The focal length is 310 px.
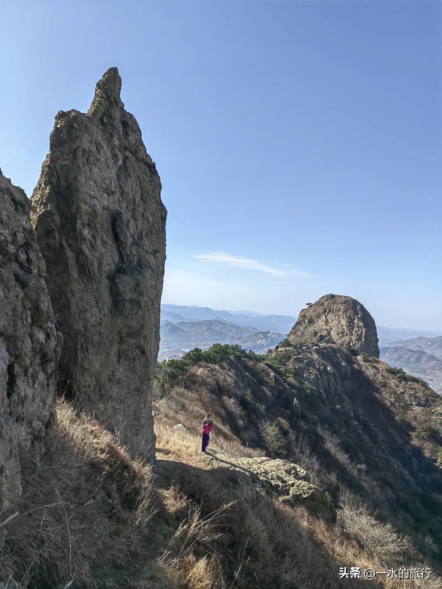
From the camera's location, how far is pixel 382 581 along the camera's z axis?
6594 mm

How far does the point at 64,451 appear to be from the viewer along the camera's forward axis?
4441 millimetres

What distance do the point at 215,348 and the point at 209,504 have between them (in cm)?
3042

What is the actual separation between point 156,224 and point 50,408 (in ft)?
19.7

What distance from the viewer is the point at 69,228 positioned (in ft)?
21.0

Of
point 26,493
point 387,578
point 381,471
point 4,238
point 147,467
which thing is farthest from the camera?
point 381,471

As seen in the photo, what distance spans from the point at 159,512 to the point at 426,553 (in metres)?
25.4

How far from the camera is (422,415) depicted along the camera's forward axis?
42.2 meters

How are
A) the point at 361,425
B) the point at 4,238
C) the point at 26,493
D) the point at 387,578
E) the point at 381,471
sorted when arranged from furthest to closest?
the point at 361,425, the point at 381,471, the point at 387,578, the point at 4,238, the point at 26,493

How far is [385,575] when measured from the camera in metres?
7.06

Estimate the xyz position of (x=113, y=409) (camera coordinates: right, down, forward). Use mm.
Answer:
(-2347, 2528, 6754)

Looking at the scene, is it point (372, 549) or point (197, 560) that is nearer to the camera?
point (197, 560)

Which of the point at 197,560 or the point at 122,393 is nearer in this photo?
the point at 197,560

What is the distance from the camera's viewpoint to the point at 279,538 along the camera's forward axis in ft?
19.2

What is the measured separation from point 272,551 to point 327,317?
6495 cm

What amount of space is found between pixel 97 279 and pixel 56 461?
11.8 ft

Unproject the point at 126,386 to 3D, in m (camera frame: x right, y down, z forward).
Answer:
(-2.19, 2.14, 7.14)

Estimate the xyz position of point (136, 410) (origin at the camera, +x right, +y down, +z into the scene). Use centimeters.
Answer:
(-202, 278, 741)

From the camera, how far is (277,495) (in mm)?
9484

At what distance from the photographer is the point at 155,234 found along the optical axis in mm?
9070

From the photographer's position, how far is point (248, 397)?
30.1 m

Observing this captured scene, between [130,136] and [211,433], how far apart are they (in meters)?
16.5

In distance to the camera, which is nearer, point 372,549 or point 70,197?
point 70,197
